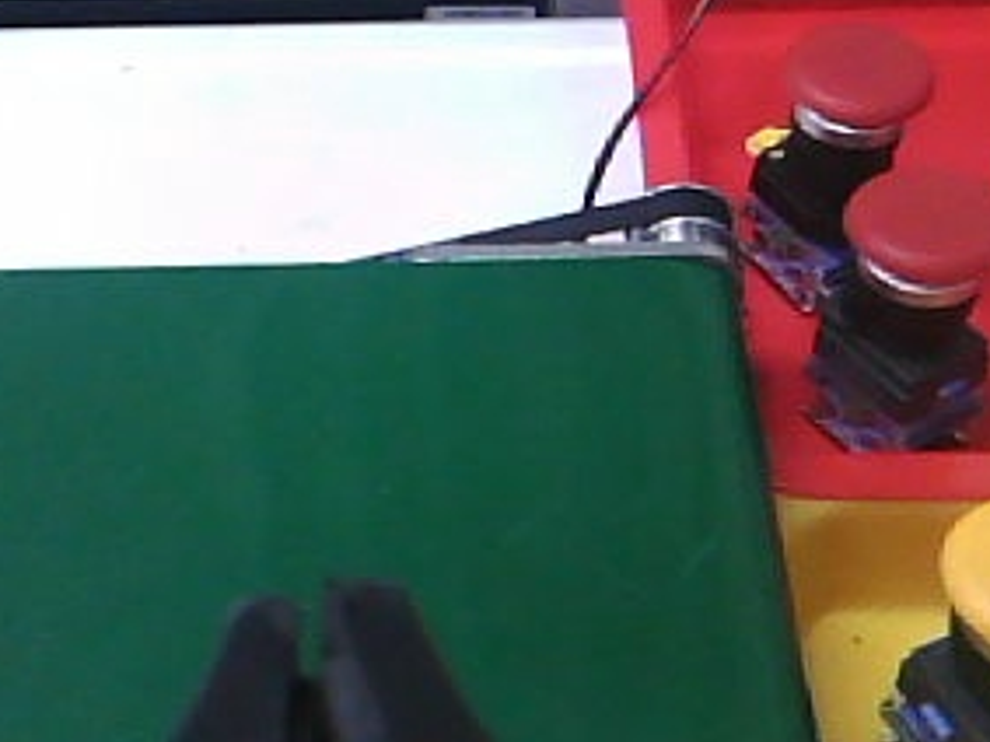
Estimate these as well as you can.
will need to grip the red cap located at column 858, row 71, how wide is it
About 3.6 cm.
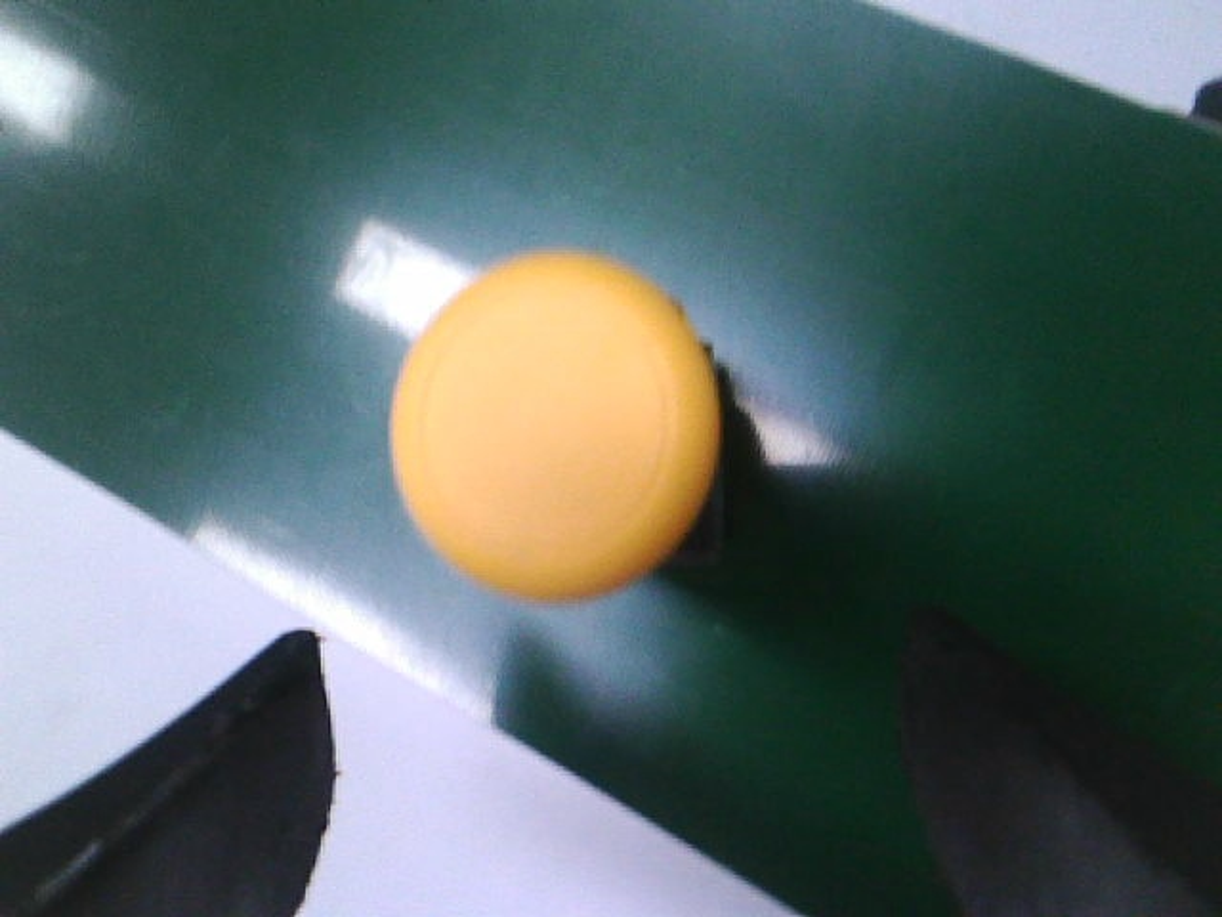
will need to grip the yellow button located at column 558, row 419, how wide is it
About 4.2 cm.
